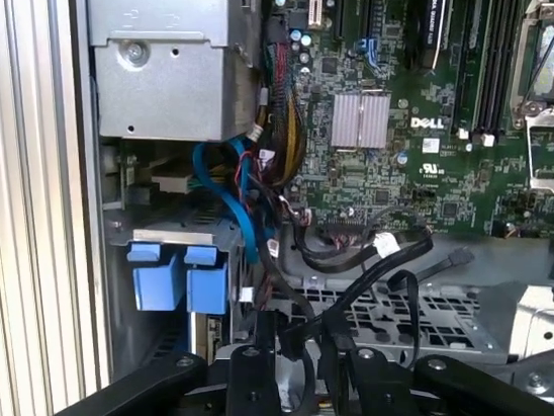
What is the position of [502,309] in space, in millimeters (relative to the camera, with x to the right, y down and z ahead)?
(162, 73, 290)

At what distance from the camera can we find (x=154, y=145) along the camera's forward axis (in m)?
0.241

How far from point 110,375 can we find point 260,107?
0.220 meters

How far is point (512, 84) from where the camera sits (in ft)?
1.023

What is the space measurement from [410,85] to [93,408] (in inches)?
12.16

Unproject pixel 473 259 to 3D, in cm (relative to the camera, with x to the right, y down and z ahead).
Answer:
(17.0, 4.5, 34.9)

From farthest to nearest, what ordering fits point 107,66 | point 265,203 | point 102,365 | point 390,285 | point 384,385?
point 390,285
point 265,203
point 102,365
point 107,66
point 384,385

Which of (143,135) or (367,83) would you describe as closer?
(143,135)

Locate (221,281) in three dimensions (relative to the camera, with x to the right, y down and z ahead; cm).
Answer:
(-3.1, 4.1, 22.1)

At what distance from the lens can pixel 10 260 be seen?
399mm

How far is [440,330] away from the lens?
0.310 metres

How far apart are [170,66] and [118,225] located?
0.097 metres

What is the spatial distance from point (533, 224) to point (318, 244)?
7.08 inches

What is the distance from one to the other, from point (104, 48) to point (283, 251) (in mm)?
235

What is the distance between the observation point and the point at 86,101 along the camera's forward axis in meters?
0.188

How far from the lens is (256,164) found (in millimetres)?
274

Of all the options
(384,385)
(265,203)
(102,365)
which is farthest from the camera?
(265,203)

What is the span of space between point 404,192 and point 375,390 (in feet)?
0.876

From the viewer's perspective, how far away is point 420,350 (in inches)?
11.23

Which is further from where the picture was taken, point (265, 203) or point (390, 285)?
point (390, 285)

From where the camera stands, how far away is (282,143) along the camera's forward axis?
0.260 m

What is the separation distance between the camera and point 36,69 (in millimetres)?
353

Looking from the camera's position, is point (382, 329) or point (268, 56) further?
point (382, 329)
